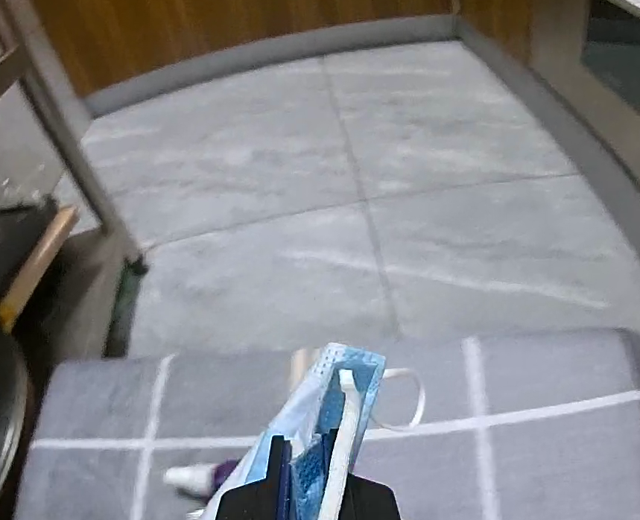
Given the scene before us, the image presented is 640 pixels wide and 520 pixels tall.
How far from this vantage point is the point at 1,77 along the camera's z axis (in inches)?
16.82

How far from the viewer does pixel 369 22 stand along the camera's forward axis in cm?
125.7

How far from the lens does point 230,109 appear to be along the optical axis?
1178mm

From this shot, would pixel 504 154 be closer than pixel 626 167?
No

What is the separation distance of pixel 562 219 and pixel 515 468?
585 mm

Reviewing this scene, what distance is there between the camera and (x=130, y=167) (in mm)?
1077

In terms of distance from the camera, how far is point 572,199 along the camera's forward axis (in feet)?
2.46

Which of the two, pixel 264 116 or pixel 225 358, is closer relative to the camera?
pixel 225 358

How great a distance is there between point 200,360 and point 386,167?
2.057 ft

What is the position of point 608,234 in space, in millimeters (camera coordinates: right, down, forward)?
(496, -64, 682)

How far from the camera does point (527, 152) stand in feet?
2.82

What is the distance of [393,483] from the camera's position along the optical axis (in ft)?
0.88

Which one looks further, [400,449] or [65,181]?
[65,181]

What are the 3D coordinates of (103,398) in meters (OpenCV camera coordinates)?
(-0.184, 0.113, 0.346)

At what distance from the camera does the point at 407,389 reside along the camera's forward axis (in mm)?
313

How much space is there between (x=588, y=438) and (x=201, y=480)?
266 millimetres

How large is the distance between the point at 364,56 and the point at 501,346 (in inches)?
46.71

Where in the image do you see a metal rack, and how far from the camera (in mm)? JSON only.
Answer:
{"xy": [25, 68], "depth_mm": 477}

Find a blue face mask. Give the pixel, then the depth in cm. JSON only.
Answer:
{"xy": [338, 396], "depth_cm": 12.7}

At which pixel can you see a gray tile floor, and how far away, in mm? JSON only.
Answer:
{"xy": [383, 203], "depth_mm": 807}
